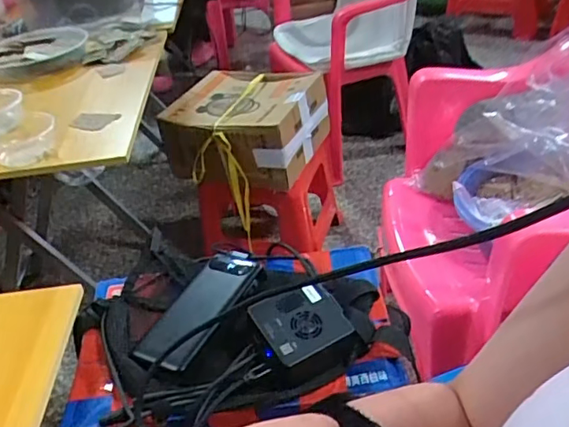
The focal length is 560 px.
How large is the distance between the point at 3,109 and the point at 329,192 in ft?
2.732

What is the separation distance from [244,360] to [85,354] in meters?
0.183

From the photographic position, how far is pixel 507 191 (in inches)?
38.15

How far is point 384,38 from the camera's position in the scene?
1.669m

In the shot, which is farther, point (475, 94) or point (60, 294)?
point (475, 94)

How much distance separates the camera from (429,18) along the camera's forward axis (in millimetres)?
1845

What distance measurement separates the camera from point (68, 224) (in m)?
1.818

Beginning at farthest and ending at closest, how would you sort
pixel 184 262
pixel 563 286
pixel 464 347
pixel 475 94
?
1. pixel 475 94
2. pixel 464 347
3. pixel 184 262
4. pixel 563 286

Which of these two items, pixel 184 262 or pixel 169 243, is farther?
pixel 169 243

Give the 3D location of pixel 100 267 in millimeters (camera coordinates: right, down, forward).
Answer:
(-517, 152, 1560)

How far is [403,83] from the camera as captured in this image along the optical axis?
173.6 centimetres

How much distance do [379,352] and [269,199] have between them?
78.7 cm

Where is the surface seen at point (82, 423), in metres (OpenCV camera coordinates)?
(-0.189, 0.196, 0.519)

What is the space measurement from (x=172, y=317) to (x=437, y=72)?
0.736 meters

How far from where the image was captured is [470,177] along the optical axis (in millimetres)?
993

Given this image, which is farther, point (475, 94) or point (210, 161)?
point (210, 161)

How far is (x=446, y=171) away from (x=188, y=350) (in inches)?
25.98

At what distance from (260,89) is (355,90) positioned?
1.490 feet

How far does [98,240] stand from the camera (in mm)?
1674

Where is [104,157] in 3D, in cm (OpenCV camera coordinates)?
(-27.6, -8.6, 85.0)

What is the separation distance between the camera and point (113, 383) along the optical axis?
1.810 feet

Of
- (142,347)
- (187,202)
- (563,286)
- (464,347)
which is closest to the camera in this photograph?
(563,286)

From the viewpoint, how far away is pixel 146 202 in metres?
1.847
